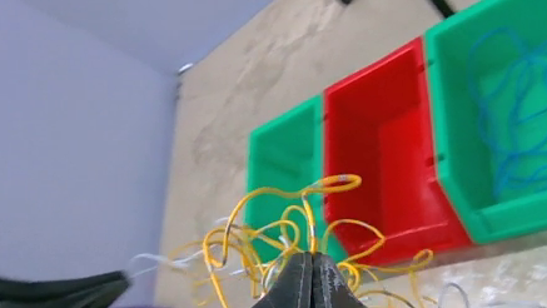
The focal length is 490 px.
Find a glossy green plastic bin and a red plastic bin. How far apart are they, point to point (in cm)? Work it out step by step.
Glossy green plastic bin: pixel (542, 6), depth ≈ 37.6 cm
Red plastic bin: pixel (378, 128), depth ≈ 52.6 cm
Difference across the image ≈ 12.9 cm
Depth difference = 52.6 - 37.6 = 15.0 cm
Straight-line distance = sqrt(difference across the image^2 + depth difference^2) = sqrt(12.9^2 + 15.0^2) = 19.8 cm
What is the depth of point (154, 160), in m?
0.948
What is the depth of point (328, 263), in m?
0.135
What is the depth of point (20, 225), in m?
0.748
